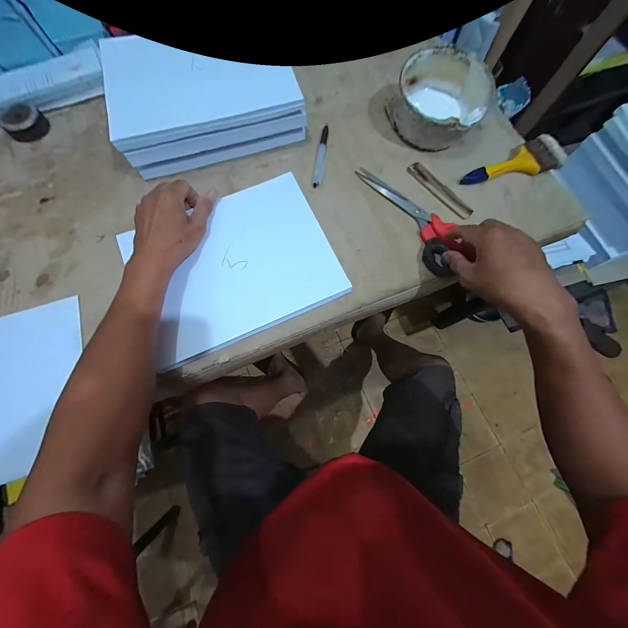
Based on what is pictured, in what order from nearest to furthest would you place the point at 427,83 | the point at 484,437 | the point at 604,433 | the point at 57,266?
1. the point at 604,433
2. the point at 57,266
3. the point at 427,83
4. the point at 484,437

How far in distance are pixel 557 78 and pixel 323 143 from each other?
65.8 centimetres

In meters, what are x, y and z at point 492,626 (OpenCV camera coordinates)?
(0.144, 0.251, 0.213)

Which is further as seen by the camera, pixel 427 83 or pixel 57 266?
pixel 427 83

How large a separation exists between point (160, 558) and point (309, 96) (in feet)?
4.301

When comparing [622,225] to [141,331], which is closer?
[141,331]

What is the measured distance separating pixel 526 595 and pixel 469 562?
45 mm

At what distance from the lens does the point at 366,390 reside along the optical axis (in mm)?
1016

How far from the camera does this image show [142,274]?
313 mm

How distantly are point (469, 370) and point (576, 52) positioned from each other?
0.914 m

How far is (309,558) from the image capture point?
32.2 cm

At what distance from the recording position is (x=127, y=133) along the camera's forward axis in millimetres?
375

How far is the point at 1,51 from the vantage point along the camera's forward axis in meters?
0.432

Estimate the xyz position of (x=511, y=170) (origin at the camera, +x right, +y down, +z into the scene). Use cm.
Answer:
(31.5, -22.8, 42.2)

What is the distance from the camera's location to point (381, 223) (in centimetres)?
40.9

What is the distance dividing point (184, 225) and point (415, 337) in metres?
0.969

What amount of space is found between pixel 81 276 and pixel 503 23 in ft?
3.085

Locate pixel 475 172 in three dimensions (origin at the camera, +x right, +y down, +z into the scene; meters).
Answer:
(0.258, -0.227, 0.424)

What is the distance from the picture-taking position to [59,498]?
0.200m

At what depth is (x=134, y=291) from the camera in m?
0.300

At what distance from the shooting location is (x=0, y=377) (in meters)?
0.439

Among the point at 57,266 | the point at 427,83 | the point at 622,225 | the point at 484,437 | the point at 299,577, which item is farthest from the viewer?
the point at 484,437

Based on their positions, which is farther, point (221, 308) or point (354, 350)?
point (354, 350)
